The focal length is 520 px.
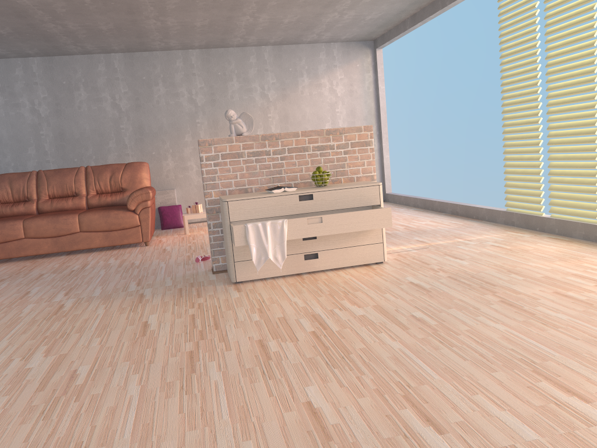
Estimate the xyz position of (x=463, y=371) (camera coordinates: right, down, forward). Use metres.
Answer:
(0.63, 0.57, 1.98)

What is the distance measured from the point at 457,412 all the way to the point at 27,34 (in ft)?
20.0

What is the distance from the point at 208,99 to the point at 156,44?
1026 mm

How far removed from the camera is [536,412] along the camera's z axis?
1647mm

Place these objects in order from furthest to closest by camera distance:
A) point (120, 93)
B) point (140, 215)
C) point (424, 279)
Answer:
point (120, 93)
point (140, 215)
point (424, 279)

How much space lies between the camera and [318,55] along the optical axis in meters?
7.73

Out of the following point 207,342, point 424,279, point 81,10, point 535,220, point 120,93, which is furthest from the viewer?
point 120,93

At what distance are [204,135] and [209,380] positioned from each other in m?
5.82

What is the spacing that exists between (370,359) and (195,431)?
798mm

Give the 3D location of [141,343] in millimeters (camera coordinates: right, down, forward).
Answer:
(-797, 607, 2634)

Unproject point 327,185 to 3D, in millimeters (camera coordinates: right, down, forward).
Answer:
(229, -298, 4030)

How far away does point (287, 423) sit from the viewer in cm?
172

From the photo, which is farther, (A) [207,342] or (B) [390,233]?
(B) [390,233]

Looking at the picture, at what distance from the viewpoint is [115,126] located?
23.8 feet

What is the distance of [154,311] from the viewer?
3.20 meters

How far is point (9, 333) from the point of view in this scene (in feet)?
9.88

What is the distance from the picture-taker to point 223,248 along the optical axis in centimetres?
409

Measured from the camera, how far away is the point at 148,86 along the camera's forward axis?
727 centimetres

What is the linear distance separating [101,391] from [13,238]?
162 inches

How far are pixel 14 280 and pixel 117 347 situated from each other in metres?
2.56

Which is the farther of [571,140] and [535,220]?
[535,220]

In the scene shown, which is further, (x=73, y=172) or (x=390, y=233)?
(x=73, y=172)

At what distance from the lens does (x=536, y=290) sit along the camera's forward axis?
2.92m
